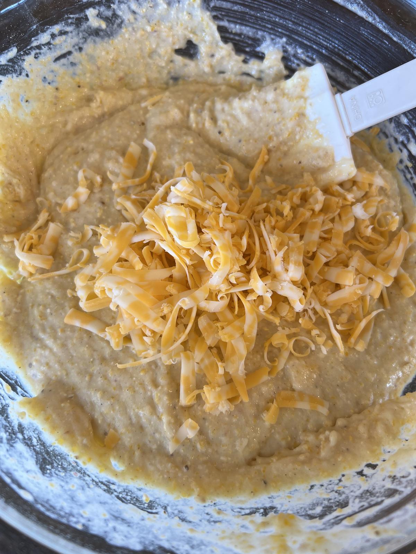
From the camera, how far is the curled cheese shred at (82,190) (centimeters)? Just the number. Answer: 24.1
camera to the shredded cheese at (183,434) distance pls
(in centimeters) Just the number. Answer: 21.2
Between the curled cheese shred at (82,190) and the shredded cheese at (183,434), how far is it (centimeters)? Just the number. Answer: 13.1
How far does the point at (199,160) sit from the point at (117,166) (centimeters)? Just the number. Answer: 4.4
What is the true 3D distance from the point at (317,45) to the point at (140,27) (centimeters)? Just the number. Answer: 10.0
Could you estimate how far the point at (199,160) is from the camera (centimeters)? Just the number. Answer: 24.8
Estimate depth: the point at (117,166). (in centimeters) Just the number. Answer: 24.8
